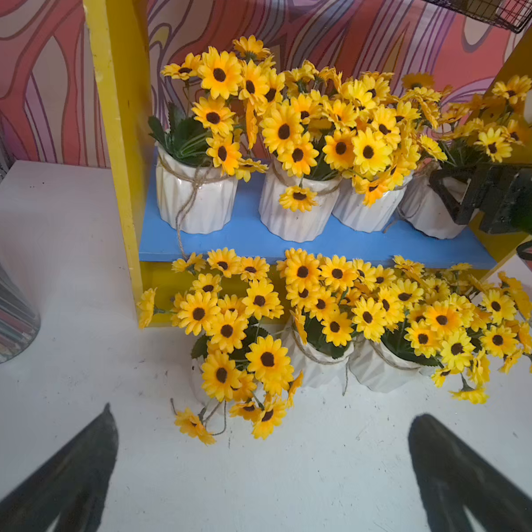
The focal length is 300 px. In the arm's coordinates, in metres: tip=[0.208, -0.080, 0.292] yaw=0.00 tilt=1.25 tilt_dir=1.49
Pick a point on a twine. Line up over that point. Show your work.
Twine: at (198, 180)
Going straight down, the gripper lands at: (194, 525)
Error right in the picture ~ -0.048 m
Error up in the picture ~ 0.227 m
Picture right, in the arm's axes = (cos(yaw), sin(yaw)) = (cos(0.00), sin(0.00)) = (1.000, 0.000)
Picture up, in the arm's axes = (-sin(yaw), cos(yaw)) = (0.000, 1.000)
Move = error right * picture right + error up * picture up = -0.048 * (1.000, 0.000) + 0.227 * (0.000, 1.000) = (-0.048, 0.227) m
New position = tip + move = (0.208, -0.080) + (-0.048, 0.227) = (0.160, 0.147) m
Distance to move = sqrt((-0.048)**2 + 0.227**2) = 0.232 m
Lined up before moving (within 0.02 m)? 0.232 >= 0.02, so no
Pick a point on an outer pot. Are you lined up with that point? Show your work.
Outer pot: at (299, 226)
Going straight down, the gripper lands at: (194, 525)
Error right in the picture ~ 0.070 m
Error up in the picture ~ 0.240 m
Picture right, in the arm's axes = (cos(yaw), sin(yaw)) = (cos(0.00), sin(0.00)) = (1.000, 0.000)
Picture up, in the arm's axes = (-sin(yaw), cos(yaw)) = (0.000, 1.000)
Move = error right * picture right + error up * picture up = 0.070 * (1.000, 0.000) + 0.240 * (0.000, 1.000) = (0.070, 0.240) m
New position = tip + move = (0.208, -0.080) + (0.070, 0.240) = (0.278, 0.160) m
Distance to move = sqrt(0.070**2 + 0.240**2) = 0.250 m
Lined up (within 0.02 m)? 0.250 >= 0.02, so no
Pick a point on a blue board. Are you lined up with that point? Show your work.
Blue board: at (246, 235)
Going straight down, the gripper lands at: (194, 525)
Error right in the picture ~ 0.013 m
Error up in the picture ~ 0.241 m
Picture right, in the arm's axes = (cos(yaw), sin(yaw)) = (cos(0.00), sin(0.00)) = (1.000, 0.000)
Picture up, in the arm's axes = (-sin(yaw), cos(yaw)) = (0.000, 1.000)
Move = error right * picture right + error up * picture up = 0.013 * (1.000, 0.000) + 0.241 * (0.000, 1.000) = (0.013, 0.241) m
New position = tip + move = (0.208, -0.080) + (0.013, 0.241) = (0.221, 0.161) m
Distance to move = sqrt(0.013**2 + 0.241**2) = 0.241 m
Lined up (within 0.02 m)? 0.241 >= 0.02, so no
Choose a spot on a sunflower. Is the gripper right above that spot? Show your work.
Sunflower: at (219, 71)
Going straight down, the gripper lands at: (194, 525)
Error right in the picture ~ -0.041 m (measured parallel to the ground, though from here the point appears right of the landing spot)
Error up in the picture ~ 0.238 m
Picture right, in the arm's axes = (cos(yaw), sin(yaw)) = (cos(0.00), sin(0.00)) = (1.000, 0.000)
Picture up, in the arm's axes = (-sin(yaw), cos(yaw)) = (0.000, 1.000)
Move = error right * picture right + error up * picture up = -0.041 * (1.000, 0.000) + 0.238 * (0.000, 1.000) = (-0.041, 0.238) m
New position = tip + move = (0.208, -0.080) + (-0.041, 0.238) = (0.167, 0.158) m
Distance to move = sqrt((-0.041)**2 + 0.238**2) = 0.242 m
Lined up (within 0.02 m)? 0.242 >= 0.02, so no
